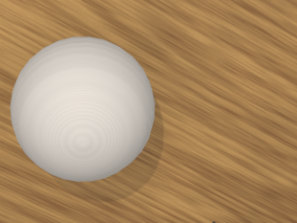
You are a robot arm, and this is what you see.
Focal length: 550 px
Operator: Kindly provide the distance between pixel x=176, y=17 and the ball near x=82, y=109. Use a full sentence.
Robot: Measured in 3D, the distance from pixel x=176, y=17 to the ball near x=82, y=109 is 0.082 metres.
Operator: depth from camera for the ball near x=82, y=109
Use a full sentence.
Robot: Along the camera's viewing axis, the ball near x=82, y=109 is 0.222 metres out.
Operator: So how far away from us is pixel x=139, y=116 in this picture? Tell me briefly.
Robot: The camera depth at pixel x=139, y=116 is 0.236 metres.
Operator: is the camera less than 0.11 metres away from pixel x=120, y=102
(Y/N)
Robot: N.
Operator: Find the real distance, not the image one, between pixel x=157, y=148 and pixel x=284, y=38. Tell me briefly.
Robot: The Euclidean distance from pixel x=157, y=148 to pixel x=284, y=38 measures 0.088 metres.
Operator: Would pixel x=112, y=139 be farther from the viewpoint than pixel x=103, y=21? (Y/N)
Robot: N.
